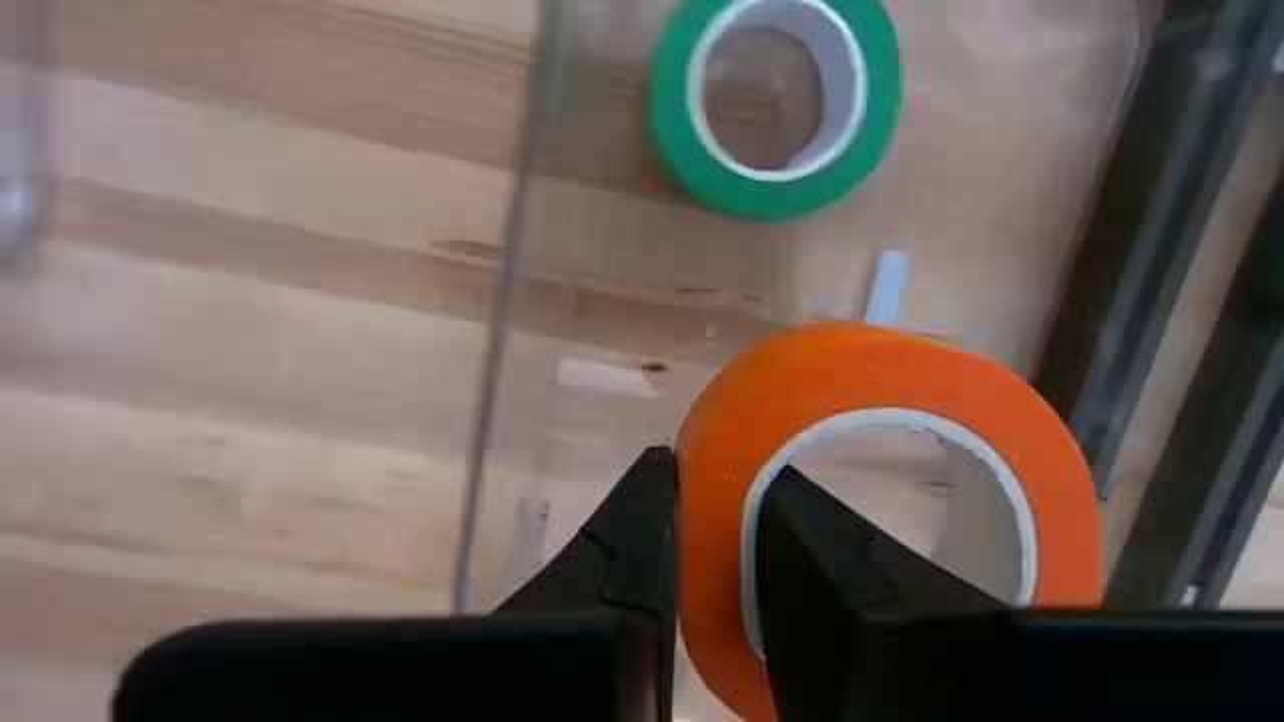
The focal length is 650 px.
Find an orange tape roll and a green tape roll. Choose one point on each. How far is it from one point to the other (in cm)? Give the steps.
Orange tape roll: at (835, 378), depth ≈ 9.1 cm
Green tape roll: at (845, 31), depth ≈ 14.9 cm
Gap across the image ≈ 8.1 cm
Depth gap = 14.9 − 9.1 = 5.8 cm
Total distance = √(gap across the image² + depth gap²) = √(8.1² + 5.8²) = 10.0 cm
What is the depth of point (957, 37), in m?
0.179
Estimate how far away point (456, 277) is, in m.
0.187
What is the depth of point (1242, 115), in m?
0.182
